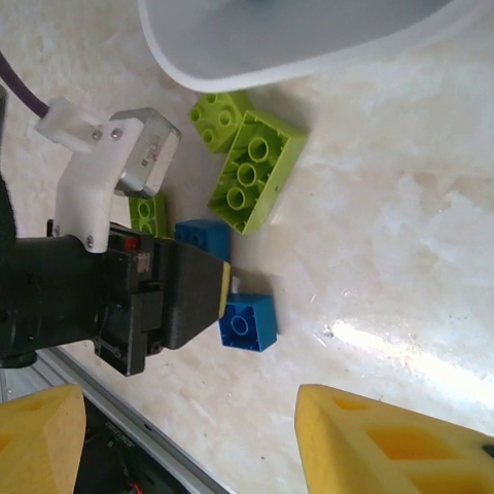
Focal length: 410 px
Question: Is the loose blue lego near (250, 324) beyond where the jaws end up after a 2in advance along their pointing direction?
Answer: yes

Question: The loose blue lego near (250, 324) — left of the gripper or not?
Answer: no

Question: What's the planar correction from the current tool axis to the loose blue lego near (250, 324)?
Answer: 1.6in to the right, then 3.2in down

